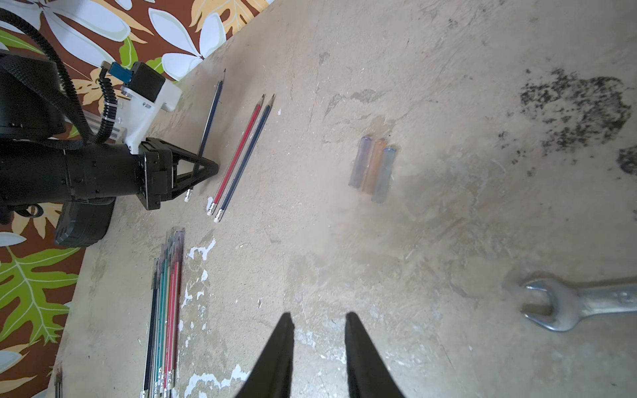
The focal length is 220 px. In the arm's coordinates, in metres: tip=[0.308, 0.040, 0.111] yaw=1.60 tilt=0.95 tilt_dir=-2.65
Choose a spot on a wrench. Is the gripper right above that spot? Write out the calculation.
Wrench: at (576, 304)
Spot straight below the gripper: (387, 308)
Gap right in the image ≈ 0.105 m
Gap up in the image ≈ 0.007 m
Image right, in the arm's axes = (cos(yaw), sin(yaw)) = (cos(1.60), sin(1.60)) = (-0.029, 1.000)
Image up, in the arm's axes = (-sin(yaw), cos(yaw)) = (-1.000, -0.029)
Move = gap right * image right + gap up * image up = 0.105 * (-0.029, 1.000) + 0.007 * (-1.000, -0.029) = (-0.010, 0.105) m
Target = tip + move = (0.308, 0.040) + (-0.010, 0.105) = (0.298, 0.145) m
Distance to move = sqrt((-0.010)^2 + 0.105^2) = 0.105 m
Lined up (within 0.02 m)? 0.105 >= 0.02, so no
